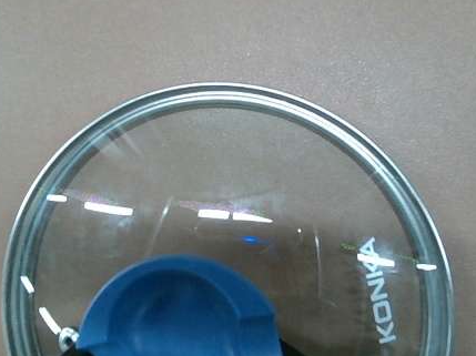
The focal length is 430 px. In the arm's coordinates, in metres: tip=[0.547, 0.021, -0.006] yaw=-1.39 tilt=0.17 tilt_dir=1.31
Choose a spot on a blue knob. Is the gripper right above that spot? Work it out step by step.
Blue knob: at (180, 345)
Spot straight below the gripper: (191, 332)
Offset right in the image ≈ 0.008 m, ignoring height (the point only appears left of the landing spot because of the viewpoint)
Offset up in the image ≈ 0.015 m, ignoring height (the point only appears below the landing spot because of the viewpoint)
Image right, in the arm's axes = (cos(yaw), sin(yaw)) = (cos(-1.39), sin(-1.39)) = (0.180, -0.984)
Image up, in the arm's axes = (-sin(yaw), cos(yaw)) = (0.984, 0.180)
Move = offset right * image right + offset up * image up = 0.008 * (0.180, -0.984) + 0.015 * (0.984, 0.180) = (0.016, -0.005) m
New position = tip + move = (0.547, 0.021) + (0.016, -0.005) = (0.563, 0.016) m
Distance to move = sqrt(0.016^2 + (-0.005)^2) = 0.017 m
Lined up (within 0.02 m)? 0.017 < 0.02, so yes
